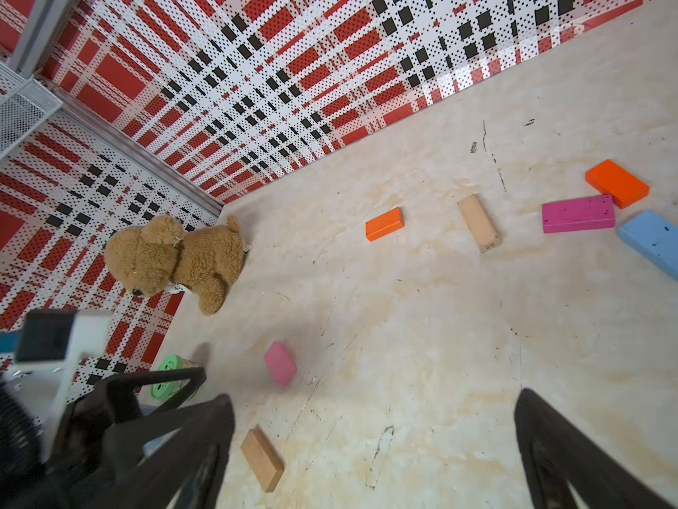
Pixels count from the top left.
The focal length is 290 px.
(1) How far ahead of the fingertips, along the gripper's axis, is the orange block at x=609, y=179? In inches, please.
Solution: That'd be 9.2 in.
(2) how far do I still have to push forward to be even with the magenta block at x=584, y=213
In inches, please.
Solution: Around 8.4 in forward.
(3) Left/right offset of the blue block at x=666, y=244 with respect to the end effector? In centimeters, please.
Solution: About 25.2 cm to the right, I think.
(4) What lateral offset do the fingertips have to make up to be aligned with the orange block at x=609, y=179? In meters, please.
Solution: Looks like 0.247 m to the right.
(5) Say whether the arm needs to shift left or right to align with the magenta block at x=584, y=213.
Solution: The answer is right.
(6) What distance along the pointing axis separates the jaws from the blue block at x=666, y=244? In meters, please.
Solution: 0.157 m in the pointing direction.
